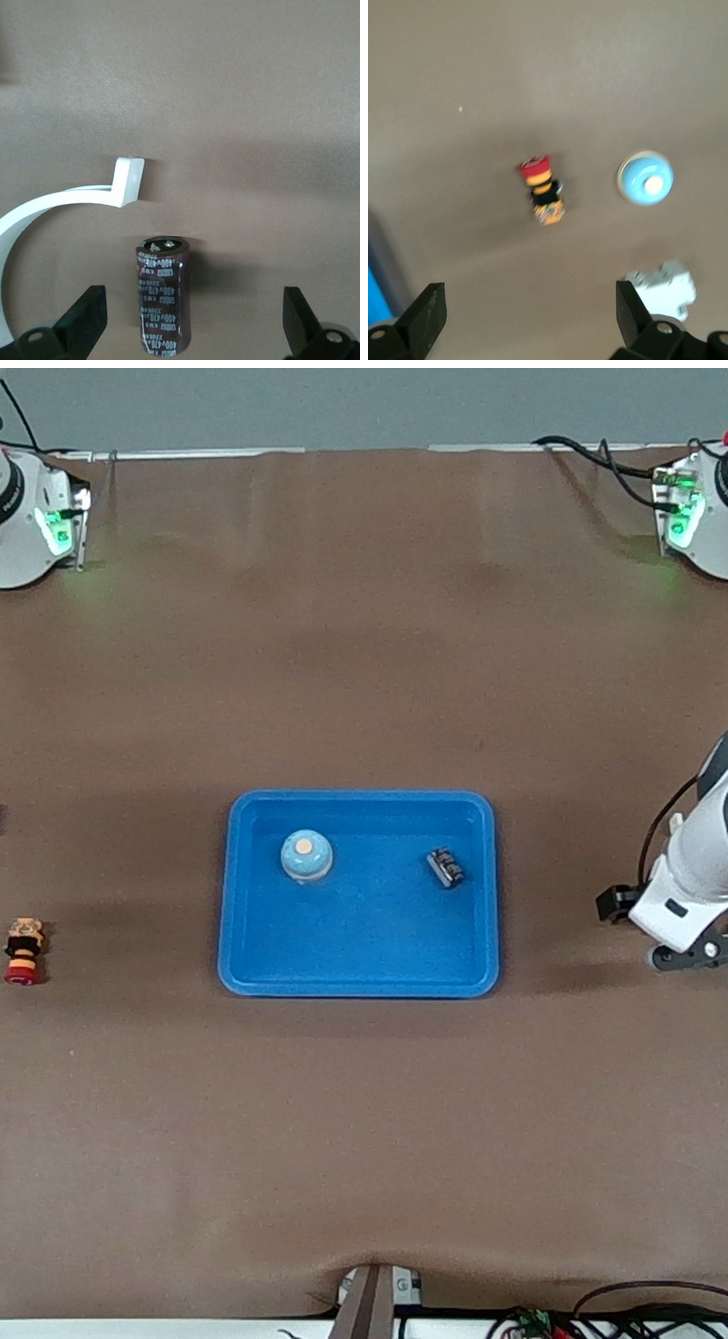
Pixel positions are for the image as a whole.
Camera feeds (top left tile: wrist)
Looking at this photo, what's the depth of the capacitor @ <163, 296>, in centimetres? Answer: About 16.0 centimetres
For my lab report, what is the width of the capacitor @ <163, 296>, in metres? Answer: About 0.027 metres
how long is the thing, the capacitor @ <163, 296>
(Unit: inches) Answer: About 2.6 inches
